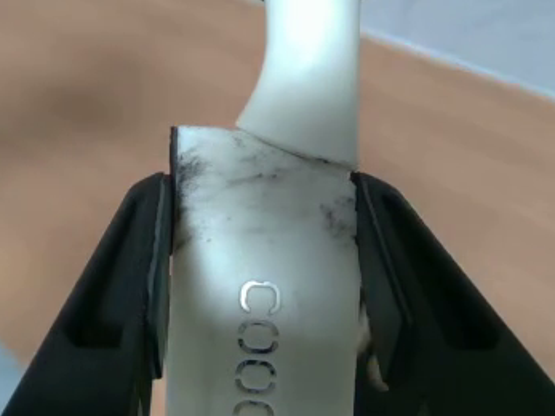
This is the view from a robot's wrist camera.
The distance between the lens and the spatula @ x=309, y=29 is 13.0 cm.
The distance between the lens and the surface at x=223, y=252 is 12.4 cm.
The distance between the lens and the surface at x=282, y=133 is 12.8 cm.
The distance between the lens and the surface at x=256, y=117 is 12.8 cm.
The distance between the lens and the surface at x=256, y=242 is 12.5 cm.
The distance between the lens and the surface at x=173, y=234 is 12.5 cm.
